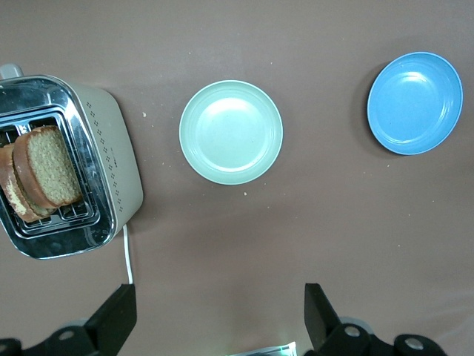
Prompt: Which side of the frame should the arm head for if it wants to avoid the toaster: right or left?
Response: right

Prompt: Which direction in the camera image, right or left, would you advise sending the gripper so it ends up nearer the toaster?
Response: left

